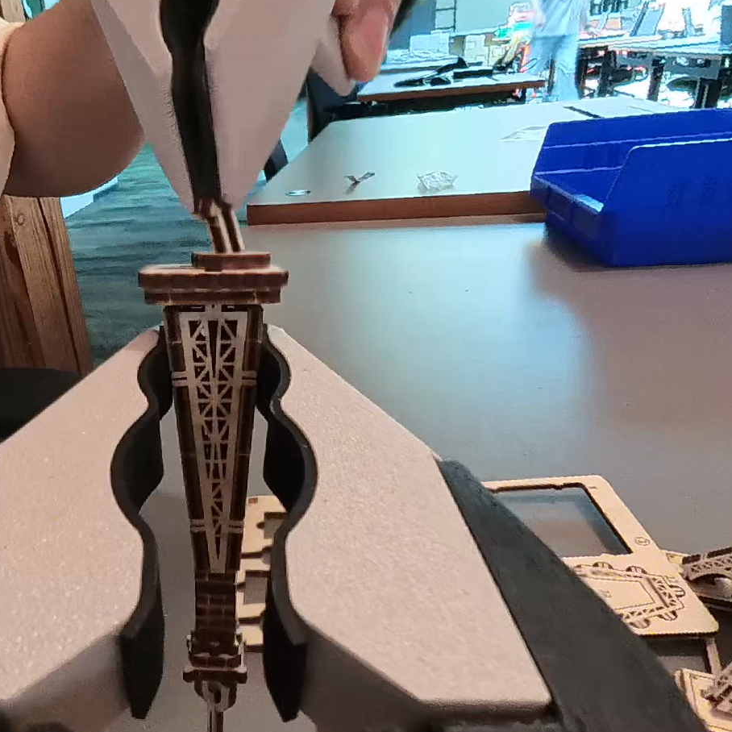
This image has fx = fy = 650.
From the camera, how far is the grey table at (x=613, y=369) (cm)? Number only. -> 45.1
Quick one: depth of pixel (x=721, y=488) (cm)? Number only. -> 33.7
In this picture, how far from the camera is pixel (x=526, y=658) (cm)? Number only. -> 7.2
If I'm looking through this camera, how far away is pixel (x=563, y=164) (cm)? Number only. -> 79.0
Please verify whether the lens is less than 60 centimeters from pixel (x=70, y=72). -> Yes.
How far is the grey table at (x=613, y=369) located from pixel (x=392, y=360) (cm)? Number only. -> 13.3
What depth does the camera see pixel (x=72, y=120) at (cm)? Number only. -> 34.8
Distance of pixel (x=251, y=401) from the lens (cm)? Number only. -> 12.6
